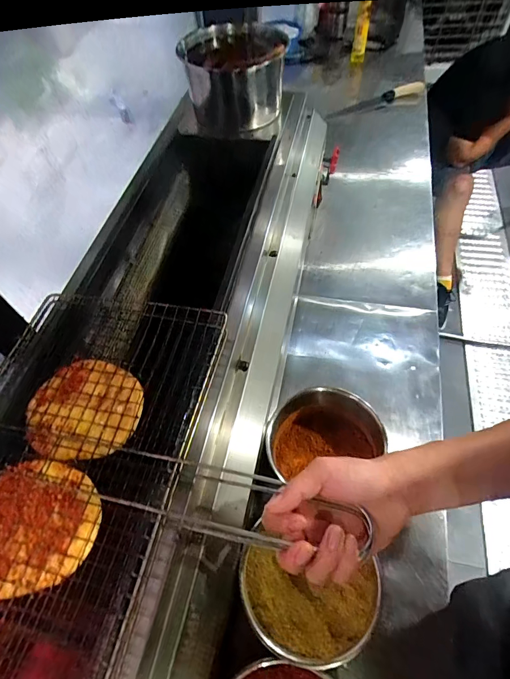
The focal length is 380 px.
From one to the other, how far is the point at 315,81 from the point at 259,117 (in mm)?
744

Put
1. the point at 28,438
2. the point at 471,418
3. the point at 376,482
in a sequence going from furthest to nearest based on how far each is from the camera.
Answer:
the point at 471,418
the point at 28,438
the point at 376,482

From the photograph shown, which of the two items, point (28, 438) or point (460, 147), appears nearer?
point (28, 438)

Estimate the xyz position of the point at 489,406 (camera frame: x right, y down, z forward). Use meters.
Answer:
(0.831, 0.238, 1.358)

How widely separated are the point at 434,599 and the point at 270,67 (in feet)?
2.816

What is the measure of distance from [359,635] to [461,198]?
143.3 centimetres

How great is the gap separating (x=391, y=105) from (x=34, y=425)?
3.766 feet

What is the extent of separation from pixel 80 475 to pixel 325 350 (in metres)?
0.472

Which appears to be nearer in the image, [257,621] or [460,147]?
[257,621]

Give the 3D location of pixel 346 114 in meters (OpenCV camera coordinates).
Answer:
(0.227, -0.561, 0.951)

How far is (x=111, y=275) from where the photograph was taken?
0.589 metres

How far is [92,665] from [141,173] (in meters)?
0.634

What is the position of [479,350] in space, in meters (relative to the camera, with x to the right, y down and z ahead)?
(0.835, 0.041, 1.422)

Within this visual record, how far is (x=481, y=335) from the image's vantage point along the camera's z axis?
1462mm

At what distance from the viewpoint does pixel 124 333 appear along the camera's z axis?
59.7 centimetres

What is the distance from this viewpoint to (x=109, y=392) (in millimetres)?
400

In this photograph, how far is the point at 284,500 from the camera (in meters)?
0.318

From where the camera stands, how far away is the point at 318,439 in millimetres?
576

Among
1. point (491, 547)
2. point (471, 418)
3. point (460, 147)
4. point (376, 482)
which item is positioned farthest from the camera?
point (471, 418)

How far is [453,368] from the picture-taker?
1401 millimetres

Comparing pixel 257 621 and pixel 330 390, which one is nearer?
pixel 257 621

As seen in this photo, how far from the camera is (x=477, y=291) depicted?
152.7 centimetres

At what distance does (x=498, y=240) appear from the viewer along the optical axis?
5.343ft
